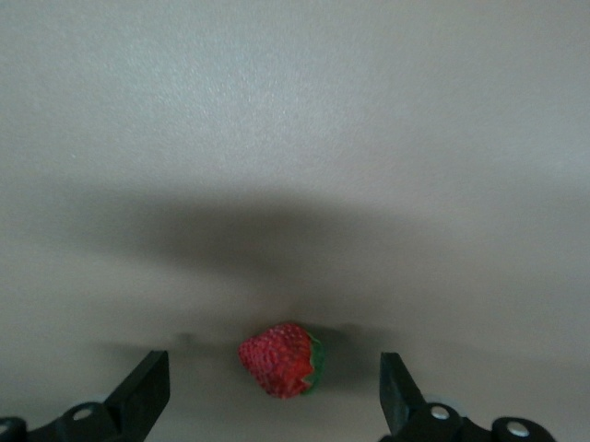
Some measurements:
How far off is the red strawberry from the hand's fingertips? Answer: ~0.7 inches
